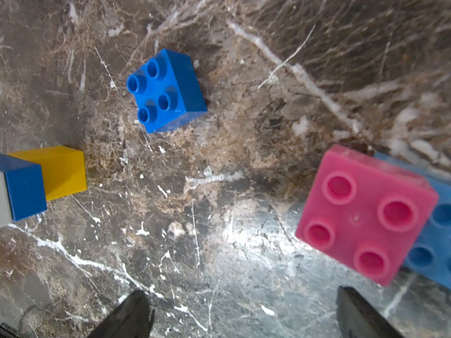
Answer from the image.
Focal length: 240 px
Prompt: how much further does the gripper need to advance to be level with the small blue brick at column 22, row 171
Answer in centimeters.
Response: 7.2 cm

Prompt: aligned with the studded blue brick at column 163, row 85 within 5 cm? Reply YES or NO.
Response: NO

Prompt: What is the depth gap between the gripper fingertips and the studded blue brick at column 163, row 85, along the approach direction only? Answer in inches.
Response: 2.5 in

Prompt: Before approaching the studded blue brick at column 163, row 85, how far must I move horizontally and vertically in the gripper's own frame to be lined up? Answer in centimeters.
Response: 4.2 cm to the left and 6.8 cm up

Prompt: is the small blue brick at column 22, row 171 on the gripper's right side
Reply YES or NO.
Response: NO

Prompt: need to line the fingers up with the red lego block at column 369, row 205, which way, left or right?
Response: right

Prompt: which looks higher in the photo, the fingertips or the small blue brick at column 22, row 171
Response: the small blue brick at column 22, row 171

